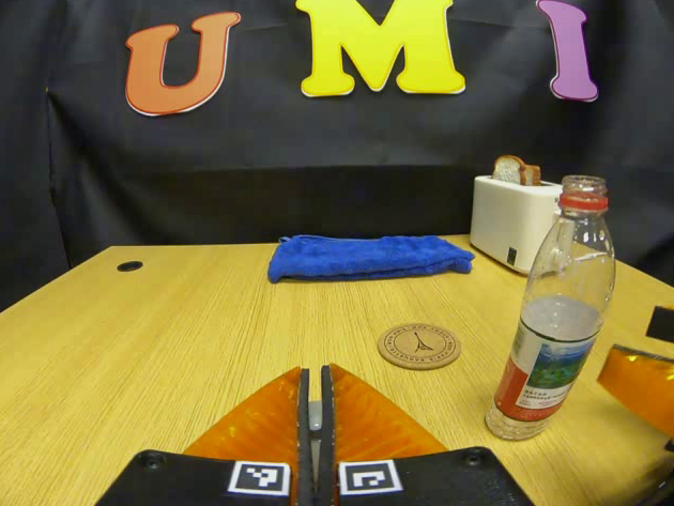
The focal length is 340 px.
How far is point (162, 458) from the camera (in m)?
0.066
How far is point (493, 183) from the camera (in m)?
0.548
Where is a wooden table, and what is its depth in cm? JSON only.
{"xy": [119, 342], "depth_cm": 34.4}
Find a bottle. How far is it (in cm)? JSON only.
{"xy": [552, 320], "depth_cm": 16.1}
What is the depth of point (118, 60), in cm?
67.2
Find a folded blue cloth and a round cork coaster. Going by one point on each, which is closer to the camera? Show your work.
Folded blue cloth: pixel (370, 257), depth ≈ 55.3 cm
Round cork coaster: pixel (419, 346), depth ≈ 34.2 cm
Depths: 34.2 < 55.3
Closer: round cork coaster
